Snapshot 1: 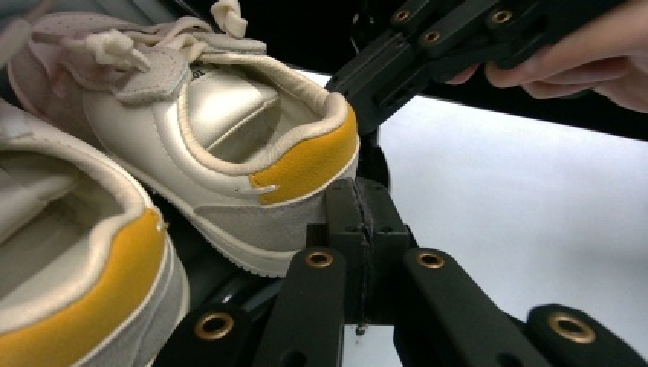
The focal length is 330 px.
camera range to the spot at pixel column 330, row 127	0.114 meters
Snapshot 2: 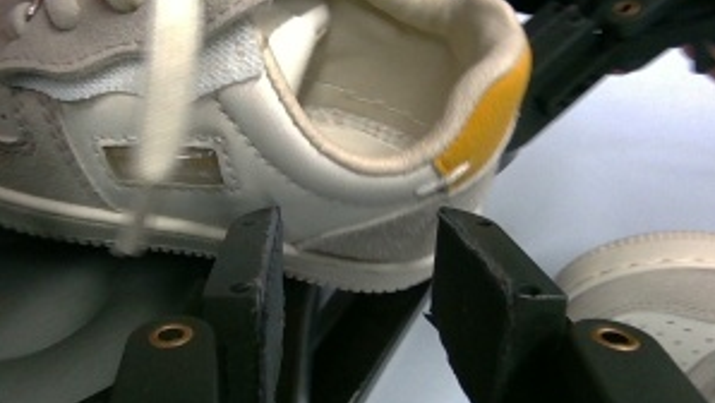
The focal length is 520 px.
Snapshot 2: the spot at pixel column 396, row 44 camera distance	0.139 meters
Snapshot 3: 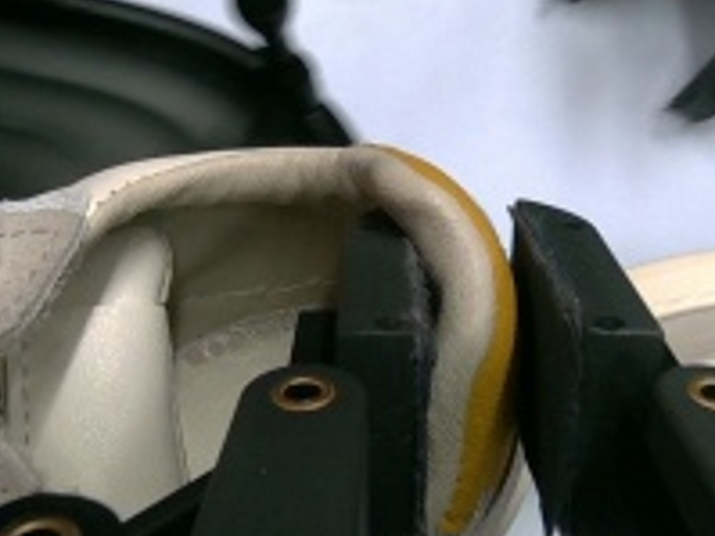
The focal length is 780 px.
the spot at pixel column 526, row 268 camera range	0.095 meters
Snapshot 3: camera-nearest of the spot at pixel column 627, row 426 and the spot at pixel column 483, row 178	The spot at pixel column 627, row 426
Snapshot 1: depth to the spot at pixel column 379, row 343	0.222 meters
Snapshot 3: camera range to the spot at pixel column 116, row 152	0.215 meters
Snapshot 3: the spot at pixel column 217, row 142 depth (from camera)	0.226 meters
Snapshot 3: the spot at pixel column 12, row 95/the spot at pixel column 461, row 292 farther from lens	The spot at pixel column 12, row 95
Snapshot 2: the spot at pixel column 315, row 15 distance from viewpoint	0.133 meters
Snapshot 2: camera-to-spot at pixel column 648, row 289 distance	0.198 meters
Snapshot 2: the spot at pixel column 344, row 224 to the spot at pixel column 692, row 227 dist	0.261 meters
